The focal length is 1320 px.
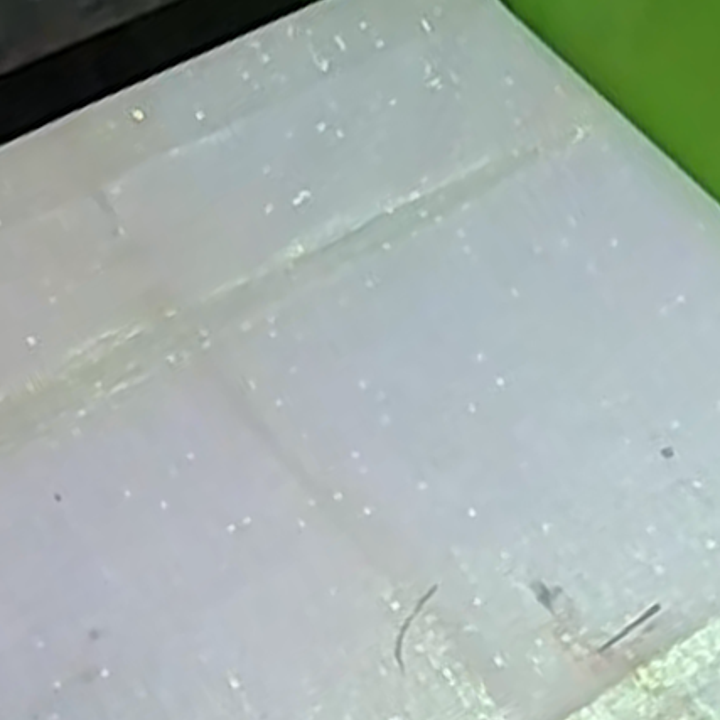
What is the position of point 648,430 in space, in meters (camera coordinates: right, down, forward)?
(0.139, 0.035, 0.655)

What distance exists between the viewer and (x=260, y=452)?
63.9cm

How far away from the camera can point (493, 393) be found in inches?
26.49

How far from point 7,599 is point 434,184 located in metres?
0.32

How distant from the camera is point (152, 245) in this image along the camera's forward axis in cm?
69.5

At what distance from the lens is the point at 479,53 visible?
0.78 m

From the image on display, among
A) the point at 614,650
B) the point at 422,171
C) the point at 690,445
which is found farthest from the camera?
the point at 422,171

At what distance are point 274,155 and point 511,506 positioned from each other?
0.24m

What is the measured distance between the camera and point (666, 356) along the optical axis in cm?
68.2

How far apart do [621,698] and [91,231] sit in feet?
1.16

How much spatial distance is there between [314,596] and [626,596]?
14.0cm

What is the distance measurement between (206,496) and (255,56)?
0.27 m

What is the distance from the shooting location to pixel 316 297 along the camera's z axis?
696 mm

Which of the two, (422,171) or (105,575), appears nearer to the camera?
(105,575)

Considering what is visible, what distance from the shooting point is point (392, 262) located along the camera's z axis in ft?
2.32

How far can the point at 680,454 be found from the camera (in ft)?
2.12

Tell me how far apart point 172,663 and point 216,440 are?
0.380 ft

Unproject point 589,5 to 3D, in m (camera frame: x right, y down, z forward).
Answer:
(0.127, -0.197, 0.765)

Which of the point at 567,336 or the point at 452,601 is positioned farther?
the point at 567,336

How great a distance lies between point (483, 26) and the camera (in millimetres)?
788

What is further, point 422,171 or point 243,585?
point 422,171

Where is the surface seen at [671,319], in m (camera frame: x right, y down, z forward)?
(0.159, -0.020, 0.696)

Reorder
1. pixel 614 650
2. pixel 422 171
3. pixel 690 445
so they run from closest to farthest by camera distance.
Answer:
pixel 614 650 < pixel 690 445 < pixel 422 171
